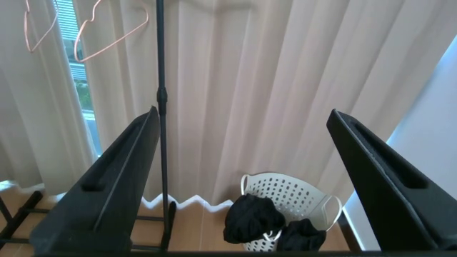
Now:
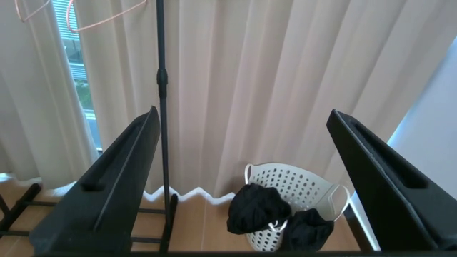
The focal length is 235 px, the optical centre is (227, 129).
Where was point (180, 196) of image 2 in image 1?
[178, 204]
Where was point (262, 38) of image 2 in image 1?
[258, 57]
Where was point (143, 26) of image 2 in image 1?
[144, 44]
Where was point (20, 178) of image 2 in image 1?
[22, 185]
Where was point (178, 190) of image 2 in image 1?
[176, 198]
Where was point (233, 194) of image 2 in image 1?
[230, 201]
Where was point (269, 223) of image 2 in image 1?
[264, 233]
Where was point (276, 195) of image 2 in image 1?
[271, 205]
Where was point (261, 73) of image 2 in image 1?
[257, 88]
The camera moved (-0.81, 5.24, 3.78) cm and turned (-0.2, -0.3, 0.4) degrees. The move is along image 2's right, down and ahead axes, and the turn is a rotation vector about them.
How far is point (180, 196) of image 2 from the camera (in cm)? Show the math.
Match in image 1: (178, 204)
Lens distortion: small
Corrected for the turn = (178, 204) rotated by (0.2, 0.3, -0.4) degrees = (180, 203)
Disparity in y = 203 - 196 = 7 px, too small to triangulate
Estimated depth ≈ 133.8 cm
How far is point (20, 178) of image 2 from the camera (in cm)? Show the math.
Match in image 1: (22, 185)
Lens distortion: small
Corrected for the turn = (22, 185) rotated by (0.2, 0.3, -0.4) degrees = (25, 185)
Disparity in y = 185 - 178 = 7 px, too small to triangulate
Estimated depth ≈ 127.3 cm
